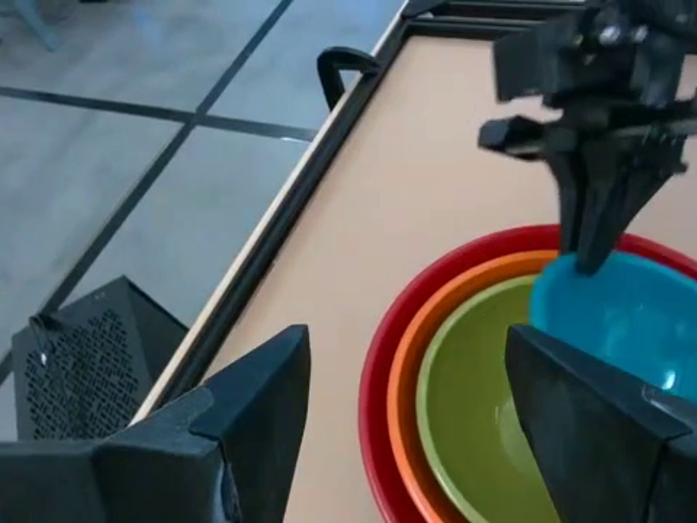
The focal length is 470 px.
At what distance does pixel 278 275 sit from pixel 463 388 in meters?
0.266

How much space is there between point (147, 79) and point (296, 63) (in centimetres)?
89.5

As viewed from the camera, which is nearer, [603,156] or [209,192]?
[603,156]

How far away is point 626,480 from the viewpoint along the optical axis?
63mm

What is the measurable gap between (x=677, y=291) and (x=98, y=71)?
3244mm

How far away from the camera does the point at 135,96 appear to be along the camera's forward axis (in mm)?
2551

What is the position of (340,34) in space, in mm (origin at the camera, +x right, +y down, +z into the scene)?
(-40, -1172, 2426)

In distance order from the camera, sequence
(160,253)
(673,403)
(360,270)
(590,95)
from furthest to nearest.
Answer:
(160,253)
(360,270)
(590,95)
(673,403)

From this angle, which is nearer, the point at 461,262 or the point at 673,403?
the point at 673,403

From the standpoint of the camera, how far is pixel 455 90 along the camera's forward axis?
0.635 metres

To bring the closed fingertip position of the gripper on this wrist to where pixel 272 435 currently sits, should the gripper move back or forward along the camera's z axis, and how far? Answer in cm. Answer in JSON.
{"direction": "back", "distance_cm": 3.1}

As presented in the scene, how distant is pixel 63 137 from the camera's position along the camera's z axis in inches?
98.04

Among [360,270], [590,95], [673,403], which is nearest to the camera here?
[673,403]

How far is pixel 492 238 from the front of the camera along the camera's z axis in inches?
13.88

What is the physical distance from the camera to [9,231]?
7.049 feet

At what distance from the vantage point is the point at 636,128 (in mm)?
249

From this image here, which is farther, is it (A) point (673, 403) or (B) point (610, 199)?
(B) point (610, 199)

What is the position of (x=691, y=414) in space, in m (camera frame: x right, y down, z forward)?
(0.047, 0.021, 0.063)

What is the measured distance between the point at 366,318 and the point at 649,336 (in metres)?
0.250

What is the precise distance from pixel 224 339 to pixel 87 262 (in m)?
1.681

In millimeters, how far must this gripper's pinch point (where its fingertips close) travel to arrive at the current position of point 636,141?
215

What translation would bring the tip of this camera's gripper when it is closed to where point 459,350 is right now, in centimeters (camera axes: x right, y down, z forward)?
(6.7, 4.5, 23.0)

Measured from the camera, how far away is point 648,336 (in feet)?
0.982

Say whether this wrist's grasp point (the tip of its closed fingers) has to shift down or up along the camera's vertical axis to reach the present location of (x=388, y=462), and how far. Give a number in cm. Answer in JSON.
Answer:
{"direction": "down", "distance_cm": 10.5}

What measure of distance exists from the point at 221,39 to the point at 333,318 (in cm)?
266.3

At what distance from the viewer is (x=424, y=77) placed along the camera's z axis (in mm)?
667

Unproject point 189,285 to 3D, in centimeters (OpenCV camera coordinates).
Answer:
(-57.0, 8.6, 170.6)
